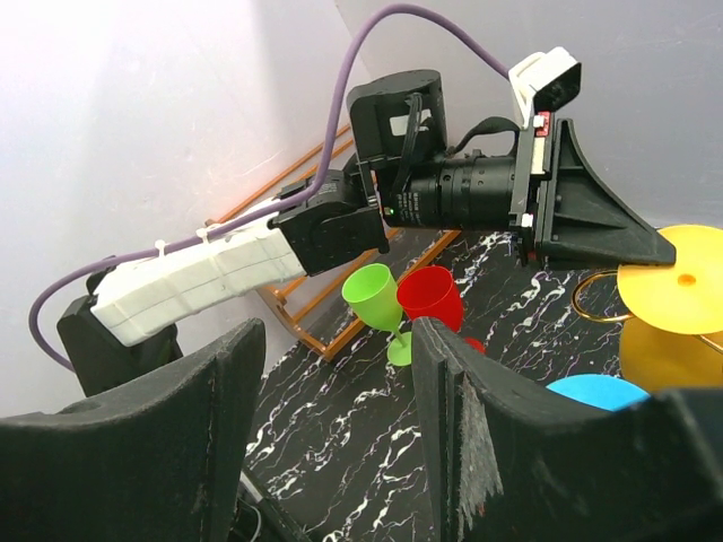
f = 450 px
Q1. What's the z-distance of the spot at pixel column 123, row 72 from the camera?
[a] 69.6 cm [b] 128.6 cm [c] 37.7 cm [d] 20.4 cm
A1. a

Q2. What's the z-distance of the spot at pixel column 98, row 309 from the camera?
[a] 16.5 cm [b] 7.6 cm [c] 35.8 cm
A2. c

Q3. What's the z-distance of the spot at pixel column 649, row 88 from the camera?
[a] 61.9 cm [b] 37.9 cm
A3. a

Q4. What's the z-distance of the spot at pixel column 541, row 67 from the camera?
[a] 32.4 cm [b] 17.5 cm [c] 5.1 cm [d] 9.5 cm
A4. a

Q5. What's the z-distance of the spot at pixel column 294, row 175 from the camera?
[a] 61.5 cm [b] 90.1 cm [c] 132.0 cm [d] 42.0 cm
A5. b

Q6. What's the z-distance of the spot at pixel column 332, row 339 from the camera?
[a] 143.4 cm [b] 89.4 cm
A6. b

